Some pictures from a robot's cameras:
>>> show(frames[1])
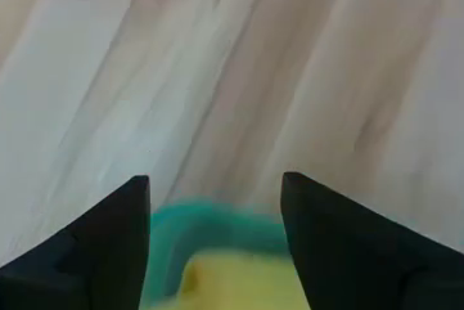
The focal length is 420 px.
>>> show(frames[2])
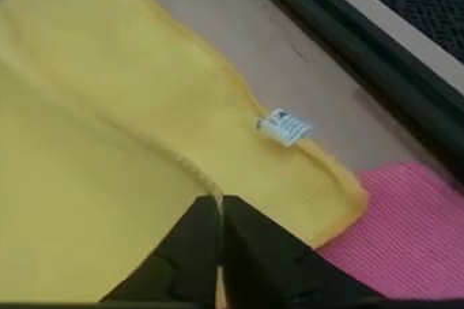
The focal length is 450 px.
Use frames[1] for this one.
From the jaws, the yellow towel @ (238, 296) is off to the right as seen in the photo.
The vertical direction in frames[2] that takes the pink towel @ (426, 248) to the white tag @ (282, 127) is up.
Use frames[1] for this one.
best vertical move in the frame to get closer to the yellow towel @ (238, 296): down
